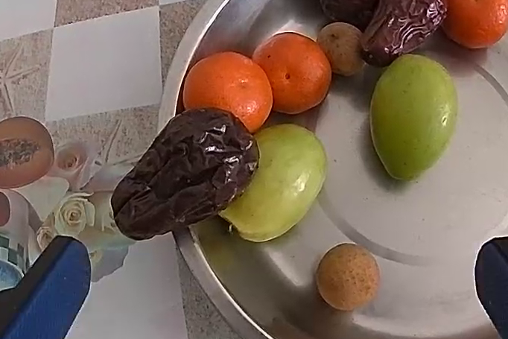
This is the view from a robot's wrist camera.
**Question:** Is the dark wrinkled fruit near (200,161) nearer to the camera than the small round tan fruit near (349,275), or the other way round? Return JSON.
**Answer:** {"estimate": "dark wrinkled fruit"}

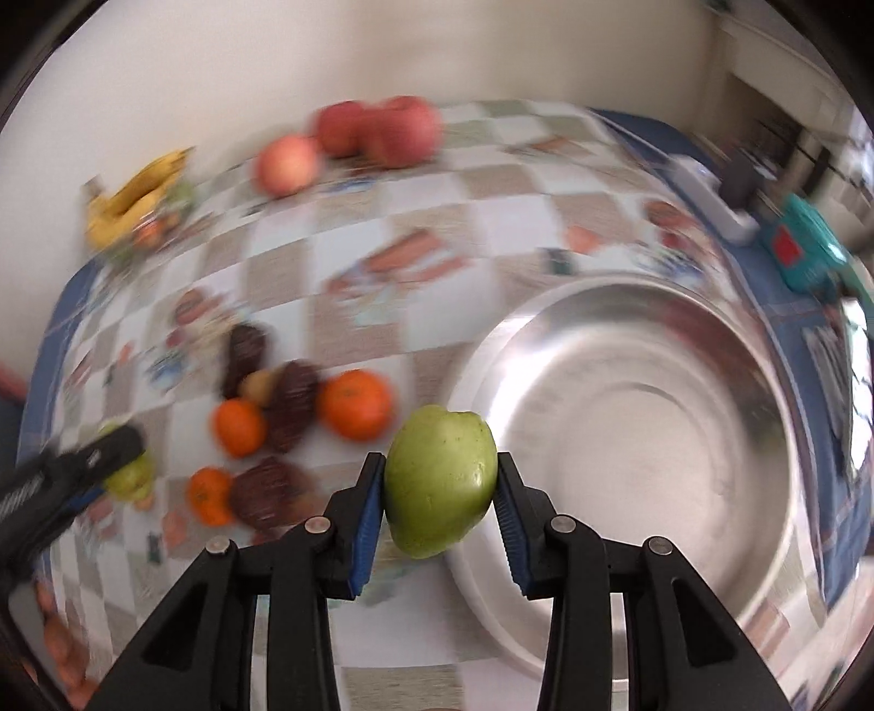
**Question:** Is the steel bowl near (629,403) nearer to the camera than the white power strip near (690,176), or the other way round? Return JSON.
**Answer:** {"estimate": "steel bowl"}

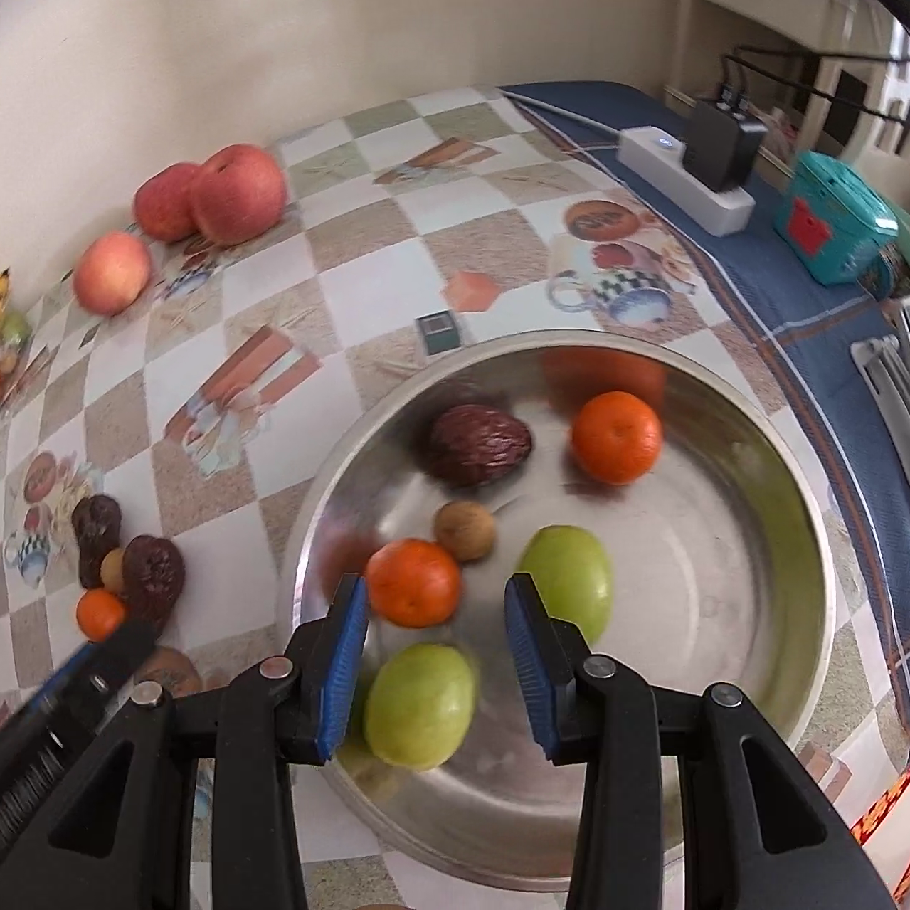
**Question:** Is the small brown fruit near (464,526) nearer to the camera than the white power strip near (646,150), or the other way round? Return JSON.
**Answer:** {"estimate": "small brown fruit"}

